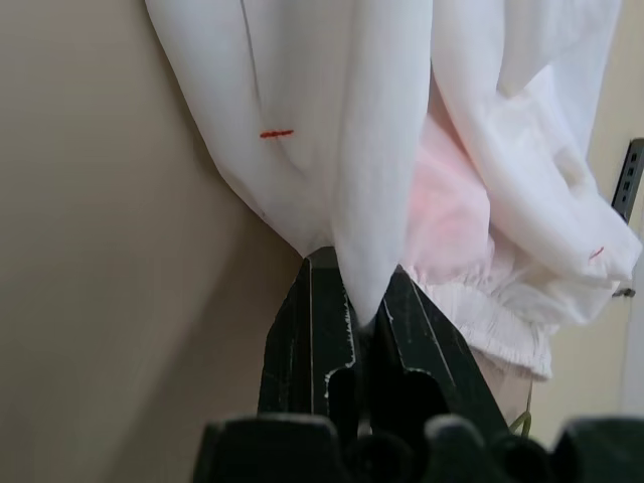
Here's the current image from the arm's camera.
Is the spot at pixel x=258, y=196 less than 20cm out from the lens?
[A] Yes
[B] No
A
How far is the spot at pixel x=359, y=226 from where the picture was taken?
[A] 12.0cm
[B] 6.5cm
B
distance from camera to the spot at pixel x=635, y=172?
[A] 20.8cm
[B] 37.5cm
B
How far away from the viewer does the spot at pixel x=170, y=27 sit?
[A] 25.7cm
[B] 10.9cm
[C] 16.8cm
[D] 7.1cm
D
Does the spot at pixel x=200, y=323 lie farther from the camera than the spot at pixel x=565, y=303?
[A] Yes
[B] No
B
